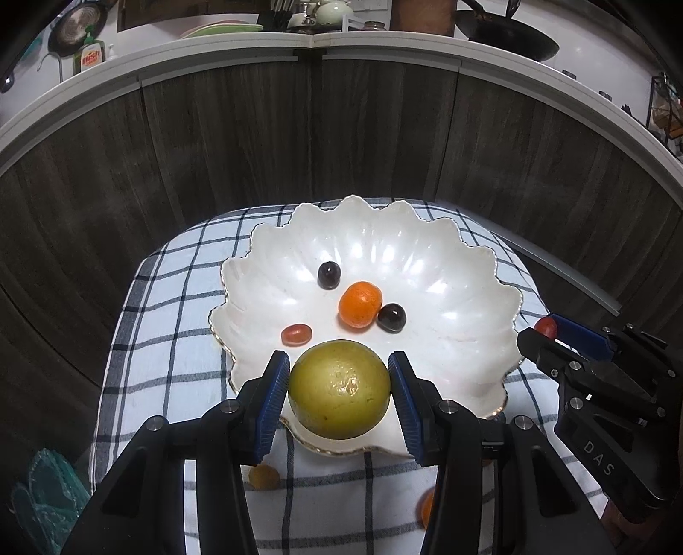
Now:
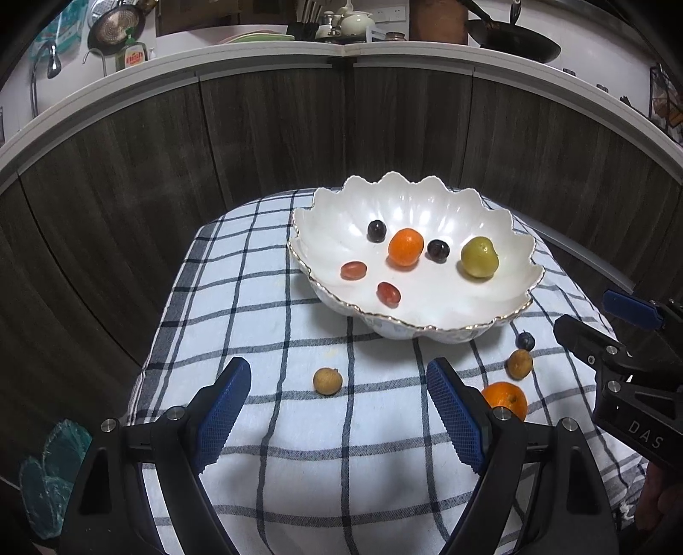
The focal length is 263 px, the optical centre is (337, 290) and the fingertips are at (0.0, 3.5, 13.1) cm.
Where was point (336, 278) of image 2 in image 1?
[276, 345]
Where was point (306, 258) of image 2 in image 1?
[235, 332]
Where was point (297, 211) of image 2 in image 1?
[228, 264]
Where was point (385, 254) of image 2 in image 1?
[335, 311]
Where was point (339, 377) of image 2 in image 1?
[274, 476]
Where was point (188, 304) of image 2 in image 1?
[127, 366]
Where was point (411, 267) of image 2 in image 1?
[363, 329]
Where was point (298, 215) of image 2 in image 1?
[229, 269]
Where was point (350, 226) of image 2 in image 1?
[298, 268]
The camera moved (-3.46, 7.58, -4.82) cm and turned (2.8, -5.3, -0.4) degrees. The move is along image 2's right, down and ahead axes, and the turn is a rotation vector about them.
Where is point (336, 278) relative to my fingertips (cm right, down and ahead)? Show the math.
Same point in image 1: (276, 345)
Lens distortion: small
With the camera's turn undone = (276, 345) rotated by (-2.8, 5.3, 0.4) degrees = (300, 357)
Disparity in y = 357 − 278 = 79 px
Pixels from centre = 357 − 290 = 67 px
Depth = (focal length × move down − pixels from centre × move ahead) ÷ disparity = (263 × 7.58 − 67 × (-4.82)) ÷ 79 = (1993.54 − (-322.94)) ÷ 79 = 2316.48 ÷ 79 = 29.3 cm
Right of the camera = (x − centre x) × depth ÷ focal length = (336 − 337) × 29.3 ÷ 263 = -0.1 cm
Down from the camera = (y − centre y) × depth ÷ focal length = (278 − 290) × 29.3 ÷ 263 = -1.3 cm
From the fingertips = (right, down, depth) − fingertips = (-0.1, -1.3, 29.3) − (0.0, 3.5, 13.1) = (-0.1, -4.8, 16.2) cm
Would the fingertips close on that exact spot? no
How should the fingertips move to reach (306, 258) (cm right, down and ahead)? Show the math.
Same point in image 1: (235, 332)
Lens distortion: small
With the camera's turn undone = (235, 332) rotated by (-2.8, 5.3, 0.4) degrees = (261, 343)
Disparity in y = 343 − 258 = 85 px
Pixels from centre = 343 − 290 = 53 px
Depth = (focal length × move down − pixels from centre × move ahead) ÷ disparity = (263 × 7.58 − 53 × (-4.82)) ÷ 85 = (1993.54 − (-255.46)) ÷ 85 = 2249 ÷ 85 = 26.5 cm
Right of the camera = (x − centre x) × depth ÷ focal length = (306 − 337) × 26.5 ÷ 263 = -3.1 cm
Down from the camera = (y − centre y) × depth ÷ focal length = (258 − 290) × 26.5 ÷ 263 = -3.2 cm
From the fingertips = (right, down, depth) − fingertips = (-3.1, -3.2, 26.5) − (0.0, 3.5, 13.1) = (-3.1, -6.7, 13.4) cm
Would the fingertips close on that exact spot? no
